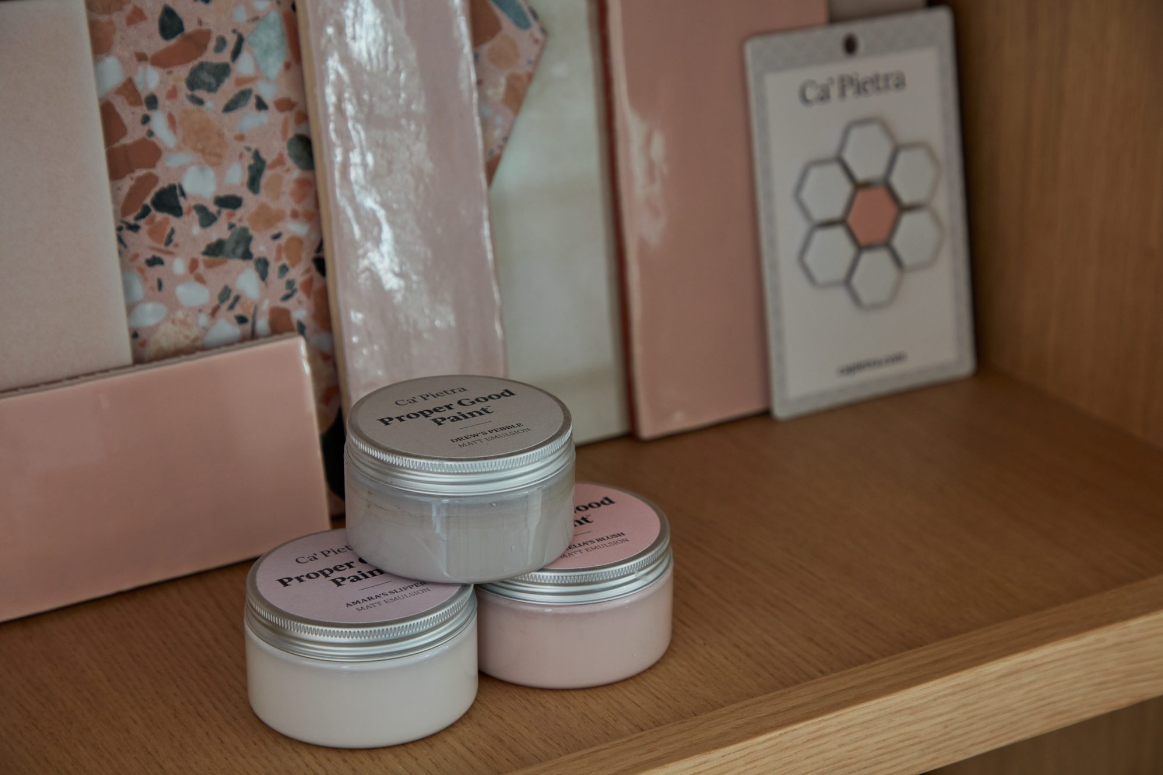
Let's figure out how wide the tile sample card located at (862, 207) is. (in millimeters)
84 mm

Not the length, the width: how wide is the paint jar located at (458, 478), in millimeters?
68 mm

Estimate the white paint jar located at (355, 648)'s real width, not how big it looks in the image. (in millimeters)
72 mm

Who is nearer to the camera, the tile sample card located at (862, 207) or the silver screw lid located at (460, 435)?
the silver screw lid

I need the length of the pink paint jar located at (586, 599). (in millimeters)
71 mm

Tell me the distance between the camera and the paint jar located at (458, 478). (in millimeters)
548 mm

